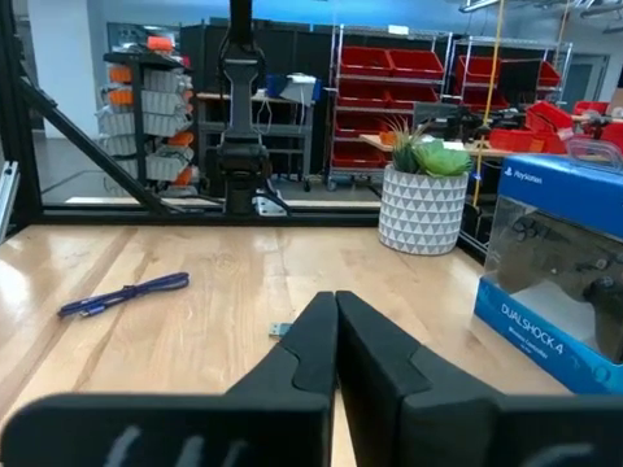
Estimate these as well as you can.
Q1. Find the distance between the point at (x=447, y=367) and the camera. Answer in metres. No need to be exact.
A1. 0.07 m

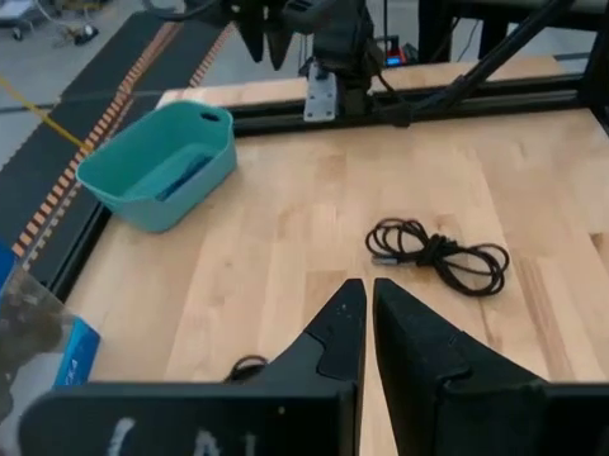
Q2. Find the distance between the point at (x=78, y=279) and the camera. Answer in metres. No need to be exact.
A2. 0.54 m

